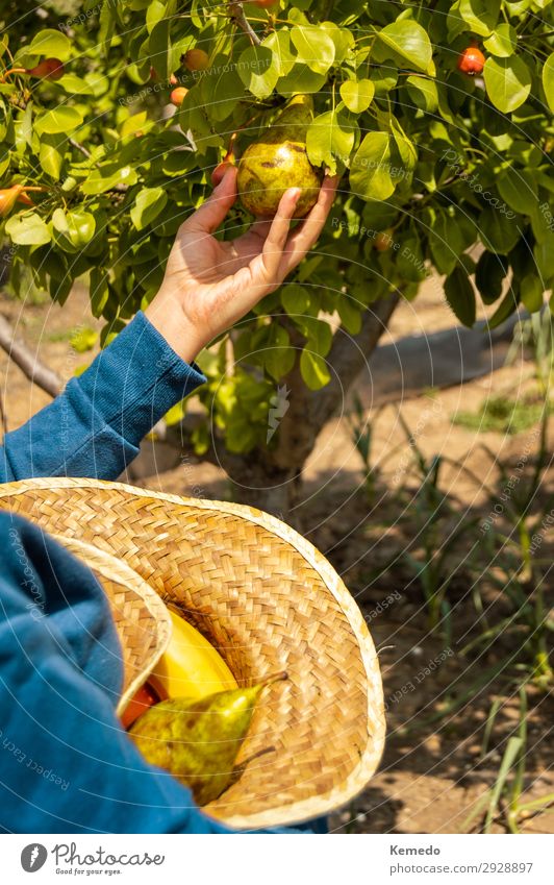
> How much jaw opening does the ripe pear near <200, 736> require? (in inches) Tell me briefly.
Something like 2.5 inches.
> wondering how long the ripe pear near <200, 736> is
(in inches) Answer in a sentence.
That's around 4.0 inches.
> Which of the ripe pear near <200, 736> and the tree trunk near <304, 421> is at the front, depth-wise? Answer in a sentence.
It looks like the ripe pear is nearer.
> How far is the yellow banana near <190, 665> from where the picture was taken? (in inches) Tell me briefly.
40.4 inches, roughly.
